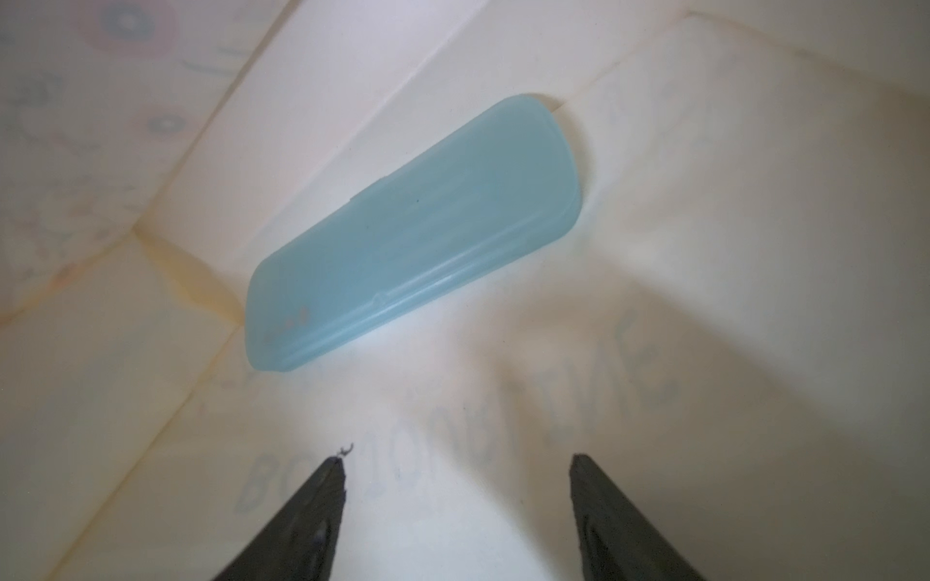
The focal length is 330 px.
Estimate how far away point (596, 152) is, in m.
0.166
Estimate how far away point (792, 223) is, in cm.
13.0
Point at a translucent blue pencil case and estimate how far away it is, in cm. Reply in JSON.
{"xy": [482, 200], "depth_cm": 17.0}
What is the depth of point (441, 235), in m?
0.176
